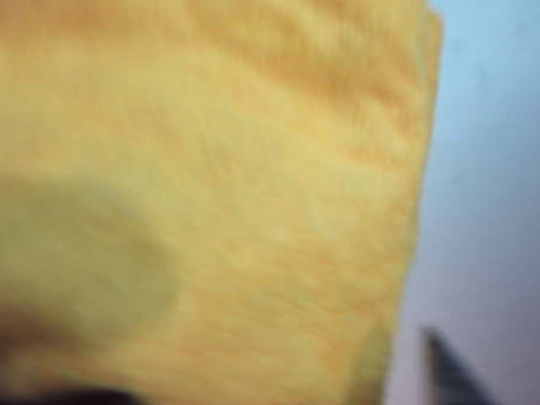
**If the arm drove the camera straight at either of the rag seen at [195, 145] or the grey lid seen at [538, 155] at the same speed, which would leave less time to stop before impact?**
The rag

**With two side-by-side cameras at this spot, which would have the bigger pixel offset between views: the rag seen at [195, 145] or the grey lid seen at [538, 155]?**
The rag

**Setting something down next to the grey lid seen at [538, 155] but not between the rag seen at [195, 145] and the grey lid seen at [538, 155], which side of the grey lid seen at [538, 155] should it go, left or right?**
Right

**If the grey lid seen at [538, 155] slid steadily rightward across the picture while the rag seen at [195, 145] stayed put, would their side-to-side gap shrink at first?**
No

